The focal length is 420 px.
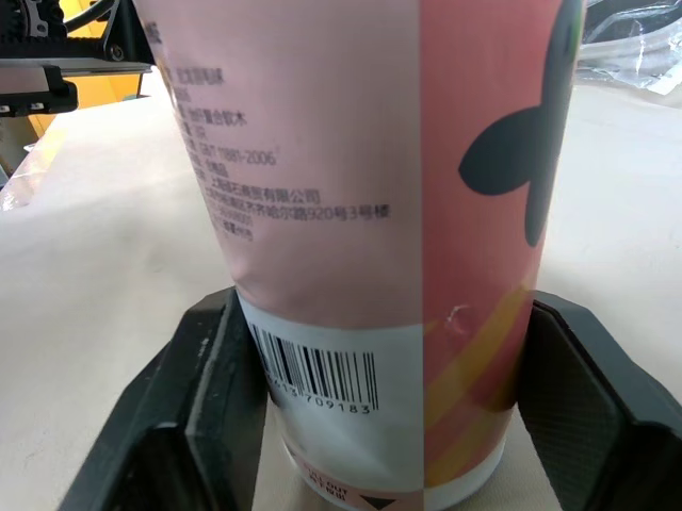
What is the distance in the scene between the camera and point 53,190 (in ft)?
0.913

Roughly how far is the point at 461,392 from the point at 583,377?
0.018 metres

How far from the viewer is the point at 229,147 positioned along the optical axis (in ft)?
0.180

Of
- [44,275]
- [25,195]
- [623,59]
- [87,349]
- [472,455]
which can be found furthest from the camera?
[623,59]

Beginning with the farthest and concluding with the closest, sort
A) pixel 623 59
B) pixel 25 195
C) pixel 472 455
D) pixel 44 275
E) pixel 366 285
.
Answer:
pixel 623 59, pixel 25 195, pixel 44 275, pixel 472 455, pixel 366 285

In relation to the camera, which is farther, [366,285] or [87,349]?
[87,349]

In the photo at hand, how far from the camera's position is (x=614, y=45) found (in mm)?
357

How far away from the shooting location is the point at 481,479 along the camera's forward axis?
81 mm

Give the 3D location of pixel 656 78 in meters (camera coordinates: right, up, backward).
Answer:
(0.264, 0.152, -0.347)

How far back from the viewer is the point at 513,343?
69 mm

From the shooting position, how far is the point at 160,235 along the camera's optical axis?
0.658ft

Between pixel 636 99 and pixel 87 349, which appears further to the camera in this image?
pixel 636 99

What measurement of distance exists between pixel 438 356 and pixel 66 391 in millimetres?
114

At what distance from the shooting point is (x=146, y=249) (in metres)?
0.190

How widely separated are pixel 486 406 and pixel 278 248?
1.78 inches

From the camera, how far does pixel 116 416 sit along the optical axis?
0.058 metres

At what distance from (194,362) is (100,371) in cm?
8.6

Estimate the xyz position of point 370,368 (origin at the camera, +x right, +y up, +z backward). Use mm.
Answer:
(4, -16, -60)

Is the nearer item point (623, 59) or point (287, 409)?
point (287, 409)

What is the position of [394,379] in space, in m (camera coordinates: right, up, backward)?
(0.008, -0.018, -0.061)

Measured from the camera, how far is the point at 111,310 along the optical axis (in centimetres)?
15.2

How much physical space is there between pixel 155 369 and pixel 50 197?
26.6 centimetres
